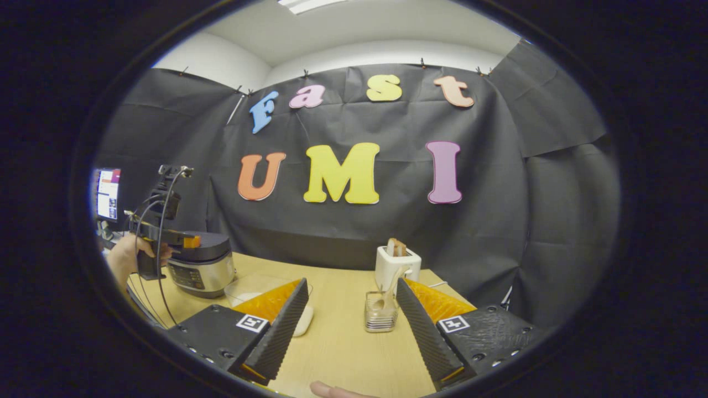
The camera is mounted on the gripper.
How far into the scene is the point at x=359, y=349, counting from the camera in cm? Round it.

28

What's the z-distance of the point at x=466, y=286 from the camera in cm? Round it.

64

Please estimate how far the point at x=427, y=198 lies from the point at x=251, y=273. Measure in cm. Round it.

82

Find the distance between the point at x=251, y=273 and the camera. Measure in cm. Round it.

66

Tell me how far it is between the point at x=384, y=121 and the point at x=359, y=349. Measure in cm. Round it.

96

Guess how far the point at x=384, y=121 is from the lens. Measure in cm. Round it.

75

